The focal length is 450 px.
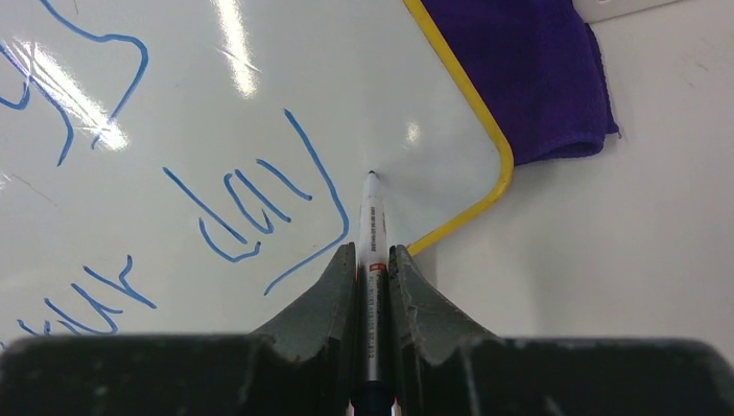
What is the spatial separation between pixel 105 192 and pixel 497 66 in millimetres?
221

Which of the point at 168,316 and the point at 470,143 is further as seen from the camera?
the point at 168,316

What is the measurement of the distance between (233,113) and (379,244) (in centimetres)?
9.9

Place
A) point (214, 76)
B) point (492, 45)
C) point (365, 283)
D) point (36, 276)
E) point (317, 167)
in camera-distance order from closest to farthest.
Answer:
point (365, 283), point (214, 76), point (317, 167), point (36, 276), point (492, 45)

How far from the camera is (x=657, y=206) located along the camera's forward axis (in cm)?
21.6

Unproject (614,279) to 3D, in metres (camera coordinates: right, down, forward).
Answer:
(0.120, 0.035, 0.215)

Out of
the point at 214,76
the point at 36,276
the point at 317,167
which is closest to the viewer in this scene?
the point at 214,76

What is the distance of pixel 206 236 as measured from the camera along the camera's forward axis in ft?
0.747

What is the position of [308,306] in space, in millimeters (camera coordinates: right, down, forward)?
(-12, 20, 93)

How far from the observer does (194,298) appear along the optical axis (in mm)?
245

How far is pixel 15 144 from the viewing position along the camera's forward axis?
20.3cm

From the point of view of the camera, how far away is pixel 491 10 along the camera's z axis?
0.278 metres

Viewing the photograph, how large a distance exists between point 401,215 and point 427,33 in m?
0.086

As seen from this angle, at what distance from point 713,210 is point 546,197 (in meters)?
0.075

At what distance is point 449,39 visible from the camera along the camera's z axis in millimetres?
285

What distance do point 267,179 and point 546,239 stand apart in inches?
5.75

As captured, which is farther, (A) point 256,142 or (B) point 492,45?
(B) point 492,45

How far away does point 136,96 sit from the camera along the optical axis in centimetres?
19.4

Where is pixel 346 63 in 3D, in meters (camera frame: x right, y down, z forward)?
(-0.009, -0.061, 0.190)

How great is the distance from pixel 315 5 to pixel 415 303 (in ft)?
0.443

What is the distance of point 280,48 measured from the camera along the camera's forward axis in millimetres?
186

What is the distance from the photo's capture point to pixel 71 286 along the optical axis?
23.9cm

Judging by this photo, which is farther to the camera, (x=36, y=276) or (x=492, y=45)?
(x=492, y=45)
